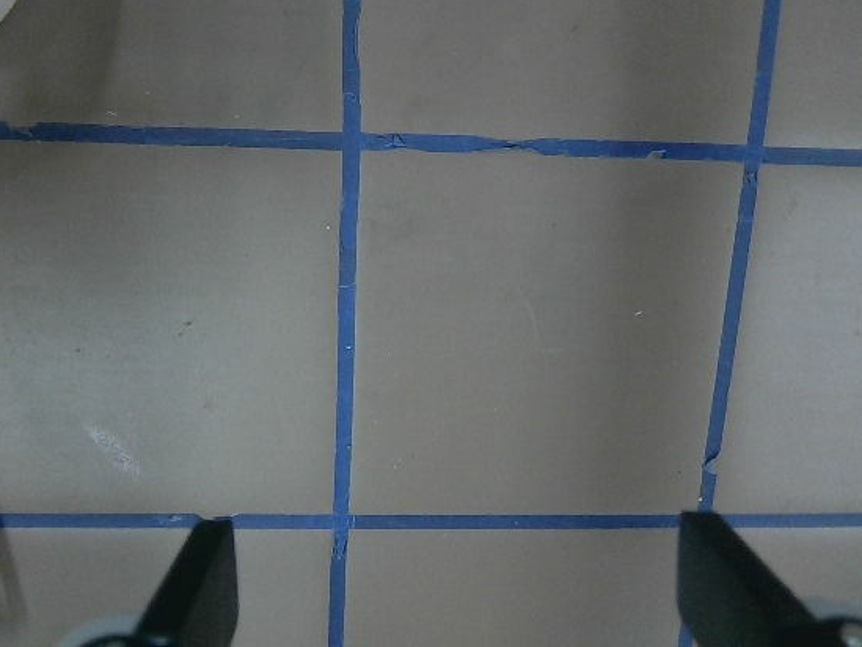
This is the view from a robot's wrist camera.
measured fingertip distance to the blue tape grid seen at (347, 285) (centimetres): 28.0
